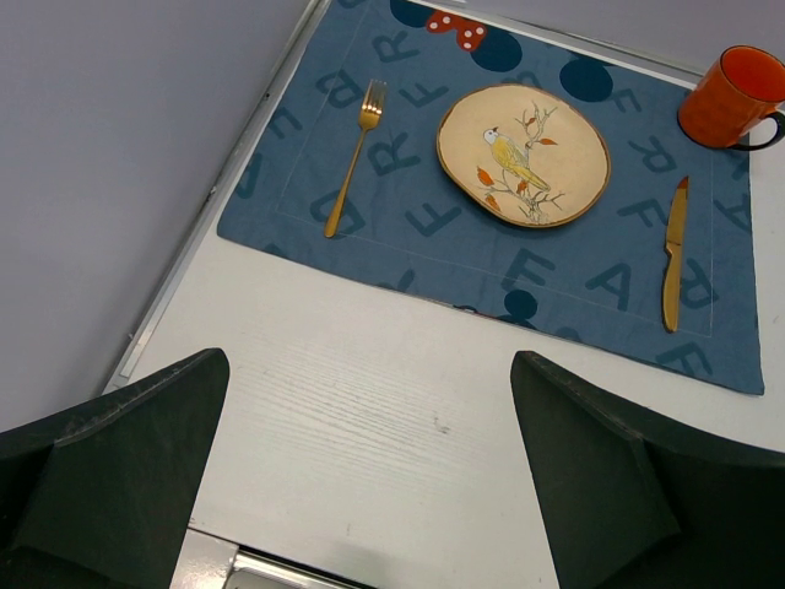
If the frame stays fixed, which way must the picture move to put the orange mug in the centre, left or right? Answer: left
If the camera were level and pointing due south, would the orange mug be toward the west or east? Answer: west
